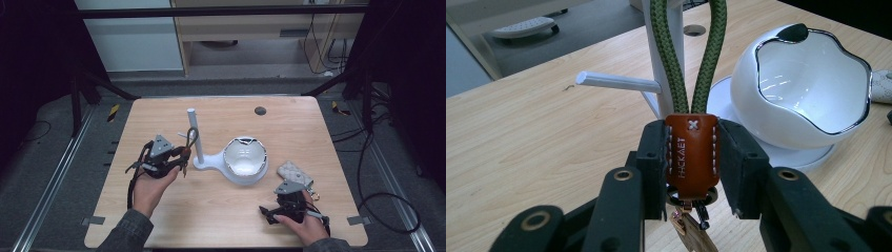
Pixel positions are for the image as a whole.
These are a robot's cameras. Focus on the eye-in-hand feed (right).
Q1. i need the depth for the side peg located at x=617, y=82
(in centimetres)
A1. 12.5 centimeters.

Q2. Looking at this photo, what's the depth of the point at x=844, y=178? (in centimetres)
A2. 24.5 centimeters.

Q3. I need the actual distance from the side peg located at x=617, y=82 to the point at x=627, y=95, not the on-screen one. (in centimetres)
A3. 22.3 centimeters.

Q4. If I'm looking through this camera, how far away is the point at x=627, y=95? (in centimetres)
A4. 34.4 centimeters.

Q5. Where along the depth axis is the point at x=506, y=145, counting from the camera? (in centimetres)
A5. 29.2 centimeters.

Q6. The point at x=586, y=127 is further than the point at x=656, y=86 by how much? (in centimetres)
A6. 16.6 centimeters.

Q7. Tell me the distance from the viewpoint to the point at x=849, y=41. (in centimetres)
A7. 41.7 centimeters.

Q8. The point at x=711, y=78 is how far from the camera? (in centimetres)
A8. 10.0 centimeters.

